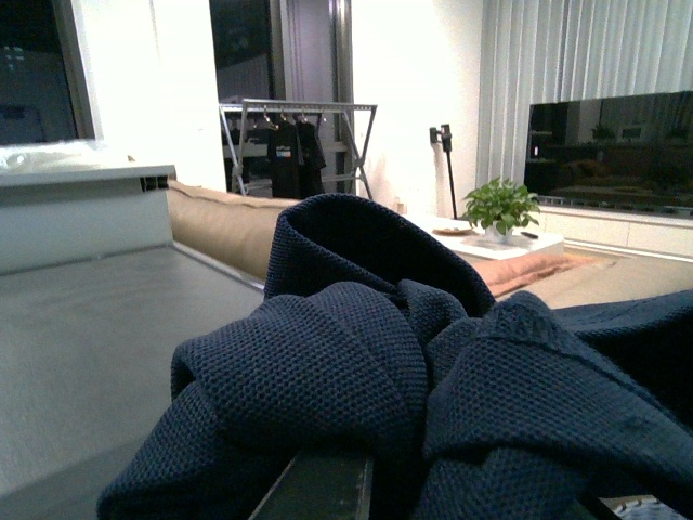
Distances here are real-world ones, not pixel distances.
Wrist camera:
point (222,501) to point (439,347) straight line = 45 mm.
point-to-point distance point (212,398)–point (169,476) = 15 mm.
point (44,438) camera distance = 215 mm.
estimated depth of point (212,398) = 65 mm.
